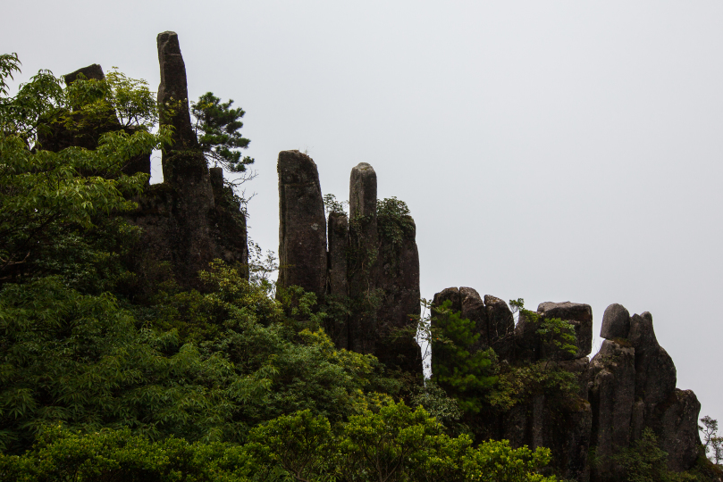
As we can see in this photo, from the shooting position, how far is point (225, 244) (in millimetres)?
16963

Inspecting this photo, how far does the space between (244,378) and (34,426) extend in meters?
3.16

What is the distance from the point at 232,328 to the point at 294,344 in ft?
6.74

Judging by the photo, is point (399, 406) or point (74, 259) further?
point (74, 259)

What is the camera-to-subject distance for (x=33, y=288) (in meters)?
8.58

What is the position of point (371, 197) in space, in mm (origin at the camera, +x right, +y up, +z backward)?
(390, 1625, -17592)

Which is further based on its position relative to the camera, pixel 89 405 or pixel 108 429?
pixel 89 405

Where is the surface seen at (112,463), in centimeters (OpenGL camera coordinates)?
(-244, -219, -479)

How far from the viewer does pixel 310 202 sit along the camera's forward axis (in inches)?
660

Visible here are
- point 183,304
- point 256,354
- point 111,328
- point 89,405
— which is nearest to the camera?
point 89,405

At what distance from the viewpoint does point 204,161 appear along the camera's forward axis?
16.9 meters

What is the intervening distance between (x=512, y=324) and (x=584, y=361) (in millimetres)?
3587

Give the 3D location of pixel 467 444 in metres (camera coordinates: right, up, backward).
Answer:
(1.31, -2.49, -5.73)

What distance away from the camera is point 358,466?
5.94m

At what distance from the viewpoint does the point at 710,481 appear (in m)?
19.3

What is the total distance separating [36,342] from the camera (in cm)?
737

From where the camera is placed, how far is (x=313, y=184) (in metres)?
16.9

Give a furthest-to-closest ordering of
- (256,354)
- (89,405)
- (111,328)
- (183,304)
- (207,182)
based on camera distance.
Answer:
(207,182) > (183,304) > (256,354) > (111,328) > (89,405)

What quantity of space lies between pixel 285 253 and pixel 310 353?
6.27 metres

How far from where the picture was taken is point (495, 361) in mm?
17006

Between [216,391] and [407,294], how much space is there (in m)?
11.0

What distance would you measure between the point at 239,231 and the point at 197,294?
14.5 feet

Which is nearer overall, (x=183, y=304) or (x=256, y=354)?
(x=256, y=354)
